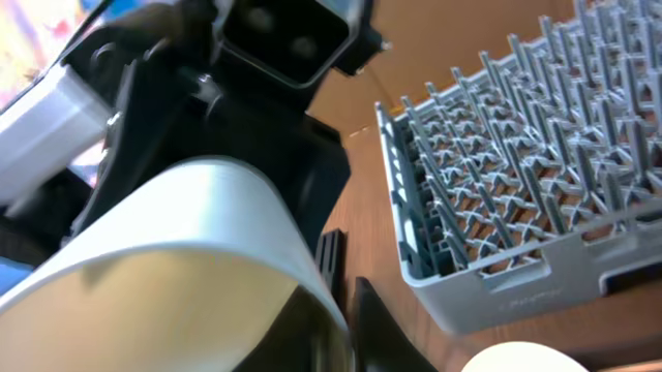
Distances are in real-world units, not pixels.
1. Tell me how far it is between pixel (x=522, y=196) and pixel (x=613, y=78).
0.228 m
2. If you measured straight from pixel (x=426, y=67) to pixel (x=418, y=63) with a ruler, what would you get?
0.022 m
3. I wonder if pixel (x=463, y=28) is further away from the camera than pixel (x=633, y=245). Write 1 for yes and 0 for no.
1
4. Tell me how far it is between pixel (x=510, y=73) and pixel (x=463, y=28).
0.149 m
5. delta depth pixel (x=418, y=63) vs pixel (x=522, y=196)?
0.305 m
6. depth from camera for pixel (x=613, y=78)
0.480 m
